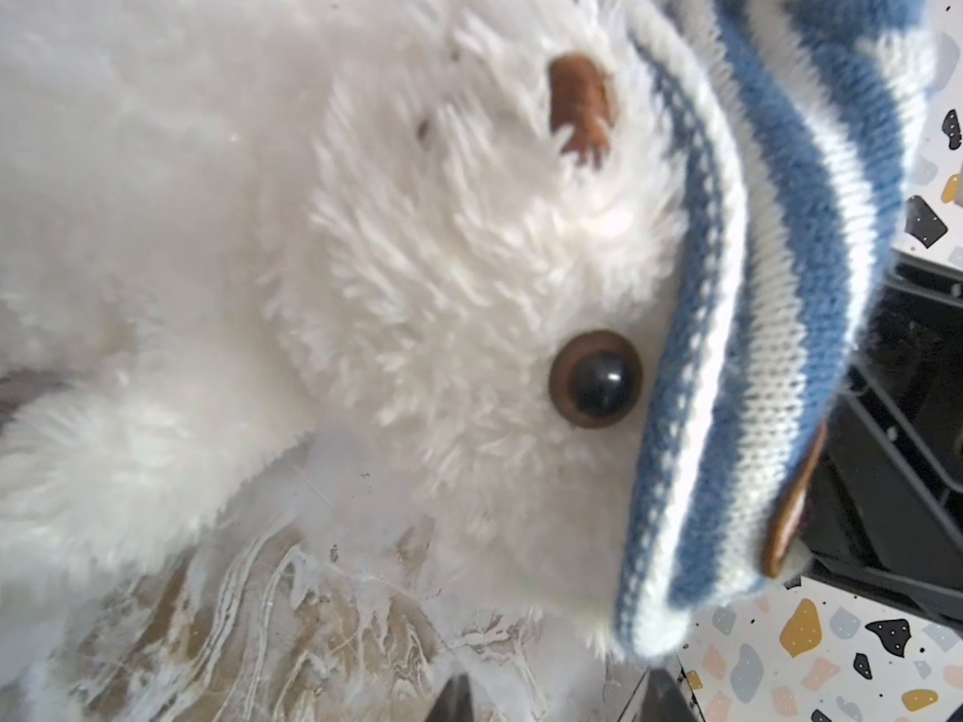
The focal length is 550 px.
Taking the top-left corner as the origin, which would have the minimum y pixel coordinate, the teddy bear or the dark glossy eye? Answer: the teddy bear
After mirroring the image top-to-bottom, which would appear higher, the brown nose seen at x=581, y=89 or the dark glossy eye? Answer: the dark glossy eye
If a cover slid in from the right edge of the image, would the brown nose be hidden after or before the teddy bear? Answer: before
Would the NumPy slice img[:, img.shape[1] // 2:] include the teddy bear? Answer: no
